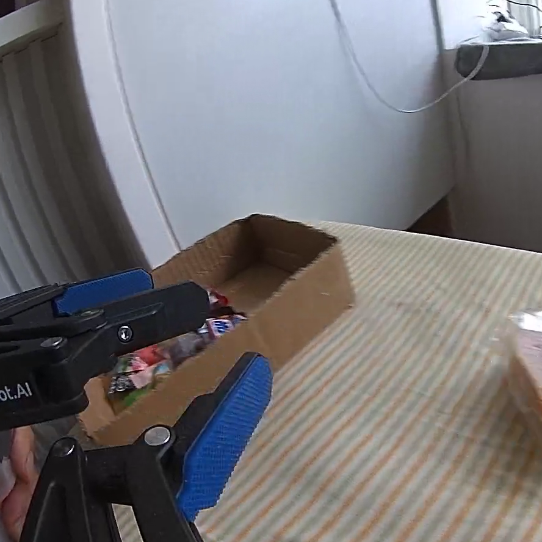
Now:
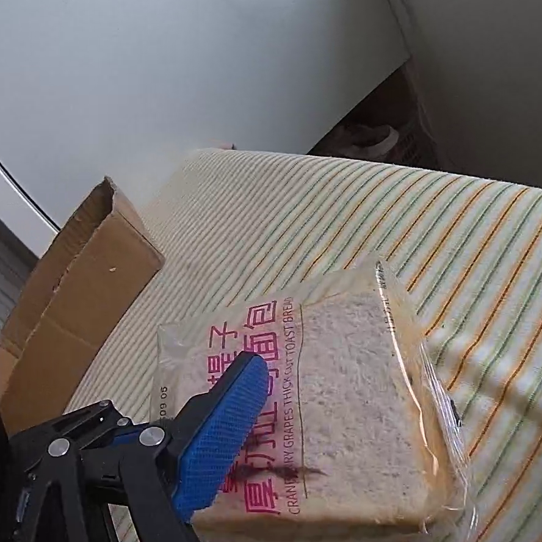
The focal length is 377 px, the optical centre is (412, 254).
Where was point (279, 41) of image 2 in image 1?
[383, 148]
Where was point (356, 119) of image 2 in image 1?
hidden
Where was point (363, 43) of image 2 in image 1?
[431, 167]
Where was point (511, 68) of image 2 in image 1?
out of view
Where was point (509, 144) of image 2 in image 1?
hidden
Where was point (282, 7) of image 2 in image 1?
[391, 120]
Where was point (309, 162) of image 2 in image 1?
[491, 247]
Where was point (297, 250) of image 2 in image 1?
[523, 296]
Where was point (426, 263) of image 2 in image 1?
out of view
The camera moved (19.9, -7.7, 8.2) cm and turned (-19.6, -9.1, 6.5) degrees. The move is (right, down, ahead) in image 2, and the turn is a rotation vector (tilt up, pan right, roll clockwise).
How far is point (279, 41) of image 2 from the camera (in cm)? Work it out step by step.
Match in image 1: (383, 148)
Lens distortion: too large to triangulate
Depth by eye ≈ 44.5 cm
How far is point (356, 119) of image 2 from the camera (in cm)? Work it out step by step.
Match in image 1: hidden, so can't triangulate
Depth by eye ≈ 72.4 cm
